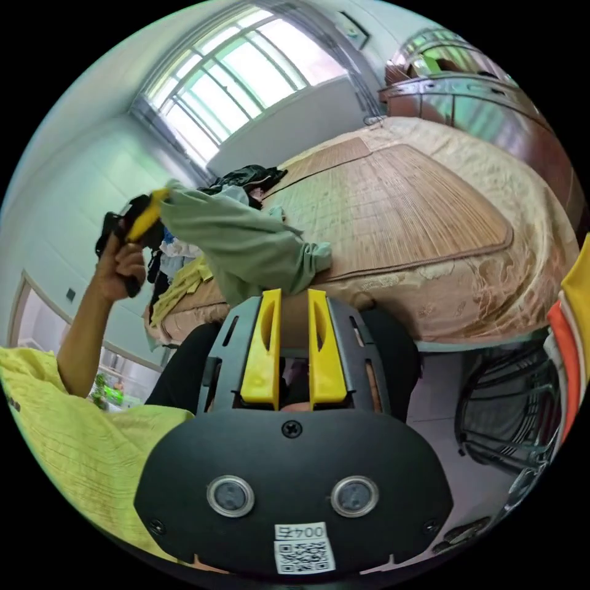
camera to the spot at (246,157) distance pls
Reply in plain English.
Around 262.1cm.
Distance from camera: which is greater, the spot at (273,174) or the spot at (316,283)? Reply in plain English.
That would be the spot at (273,174).
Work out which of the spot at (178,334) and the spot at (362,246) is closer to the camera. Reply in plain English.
The spot at (362,246) is the nearer one.
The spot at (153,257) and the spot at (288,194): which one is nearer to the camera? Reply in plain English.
The closer one is the spot at (288,194).
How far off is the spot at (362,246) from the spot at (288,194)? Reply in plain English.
Just about 82.7cm.
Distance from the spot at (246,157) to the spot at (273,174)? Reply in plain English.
210.8cm
